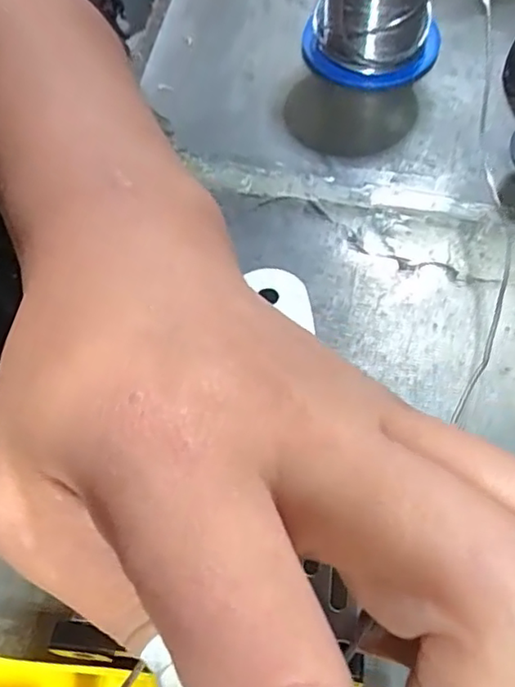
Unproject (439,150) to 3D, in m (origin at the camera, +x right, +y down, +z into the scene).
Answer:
(0.078, -0.078, 0.264)

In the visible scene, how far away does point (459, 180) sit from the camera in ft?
0.836

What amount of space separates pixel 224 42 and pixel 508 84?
5.35 inches

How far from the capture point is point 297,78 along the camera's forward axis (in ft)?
0.967

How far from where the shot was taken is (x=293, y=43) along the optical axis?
0.311 m

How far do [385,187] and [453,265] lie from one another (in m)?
0.046

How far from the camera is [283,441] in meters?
0.086

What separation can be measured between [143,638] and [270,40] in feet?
0.957

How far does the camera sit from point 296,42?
31.0 cm

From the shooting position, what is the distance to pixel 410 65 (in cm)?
28.4

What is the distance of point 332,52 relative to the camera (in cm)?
29.6

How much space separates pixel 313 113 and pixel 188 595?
0.831ft

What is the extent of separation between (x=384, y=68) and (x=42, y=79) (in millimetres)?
164

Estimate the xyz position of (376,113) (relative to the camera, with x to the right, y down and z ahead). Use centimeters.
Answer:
(5.4, -9.9, 28.1)

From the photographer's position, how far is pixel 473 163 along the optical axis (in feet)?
0.845

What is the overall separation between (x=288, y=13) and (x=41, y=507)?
0.968ft

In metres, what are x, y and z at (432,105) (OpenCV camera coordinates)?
(0.079, -0.102, 0.279)

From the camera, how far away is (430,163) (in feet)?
0.858
